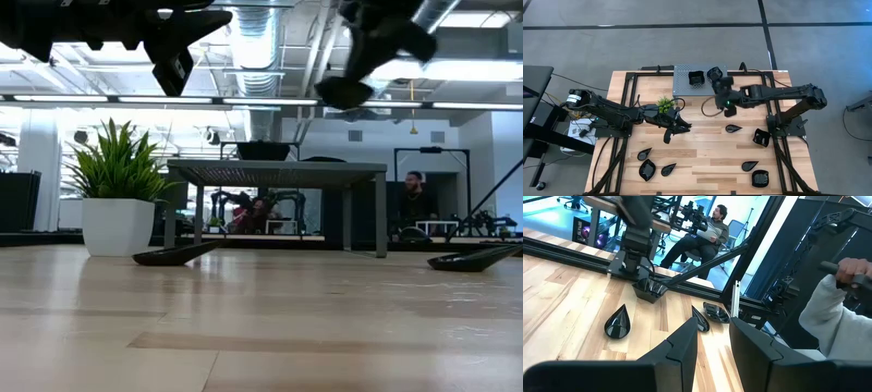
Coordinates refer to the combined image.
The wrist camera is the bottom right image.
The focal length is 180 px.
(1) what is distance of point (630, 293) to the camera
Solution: 51.5 centimeters.
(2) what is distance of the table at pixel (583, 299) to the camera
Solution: 41.7 centimeters.
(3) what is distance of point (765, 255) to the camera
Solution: 309.1 centimeters.
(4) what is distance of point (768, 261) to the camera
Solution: 297.2 centimeters.
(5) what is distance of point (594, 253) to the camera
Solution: 62.3 centimeters.
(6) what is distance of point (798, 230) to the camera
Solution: 252.5 centimeters.
